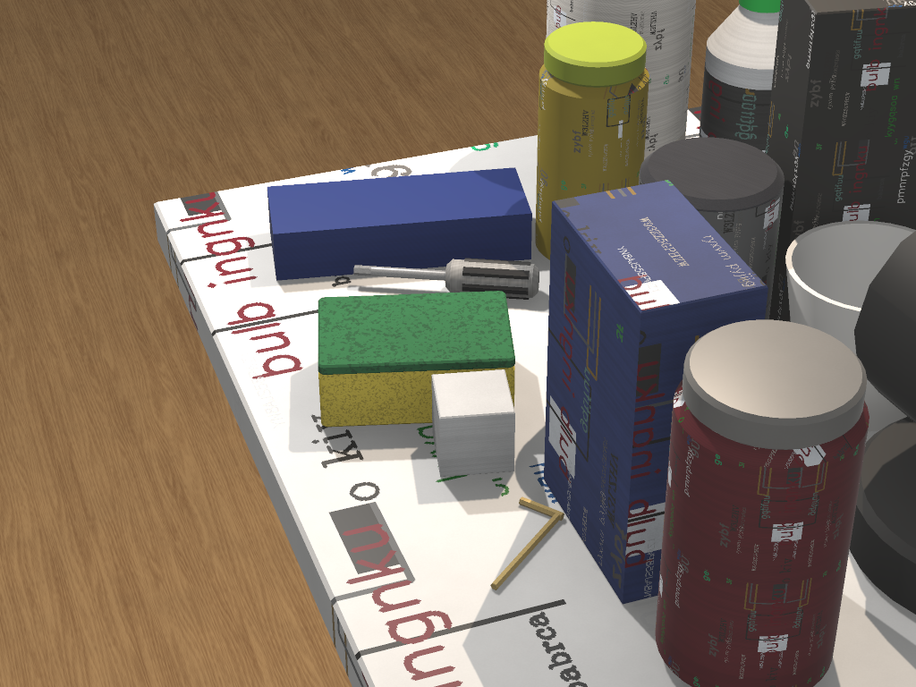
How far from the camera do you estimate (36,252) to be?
7.592 ft

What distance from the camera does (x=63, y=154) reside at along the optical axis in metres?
2.53

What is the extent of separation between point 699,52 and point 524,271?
184.5 cm

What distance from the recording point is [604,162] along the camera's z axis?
1.01 meters

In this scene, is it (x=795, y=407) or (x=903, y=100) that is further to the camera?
(x=903, y=100)

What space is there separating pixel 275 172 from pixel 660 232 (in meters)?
1.74

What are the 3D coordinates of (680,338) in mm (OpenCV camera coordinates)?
(91, -2, 749)

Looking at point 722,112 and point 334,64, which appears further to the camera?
point 334,64

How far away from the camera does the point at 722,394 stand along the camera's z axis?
2.297 feet

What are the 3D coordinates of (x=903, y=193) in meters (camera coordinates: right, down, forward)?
(0.233, -0.078, 0.950)

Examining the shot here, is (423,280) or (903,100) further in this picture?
(423,280)

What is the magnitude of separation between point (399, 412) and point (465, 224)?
0.16 meters

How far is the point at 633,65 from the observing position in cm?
98.9

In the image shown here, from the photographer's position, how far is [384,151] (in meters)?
2.53

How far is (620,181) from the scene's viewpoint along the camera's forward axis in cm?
102.2

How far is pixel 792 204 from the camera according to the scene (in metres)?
0.95

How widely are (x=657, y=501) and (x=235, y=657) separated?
99.0 cm
